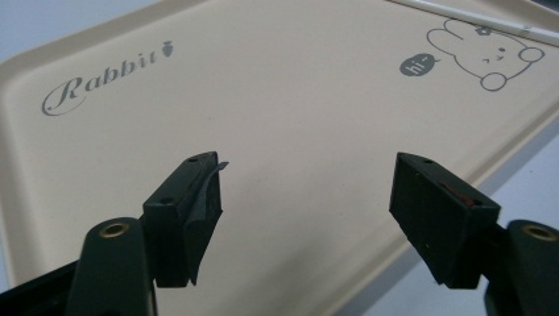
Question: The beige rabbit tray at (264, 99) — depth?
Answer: approximately 9.5 inches

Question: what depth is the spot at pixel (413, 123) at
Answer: approximately 8.7 inches

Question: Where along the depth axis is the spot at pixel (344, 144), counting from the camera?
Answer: approximately 8.5 inches

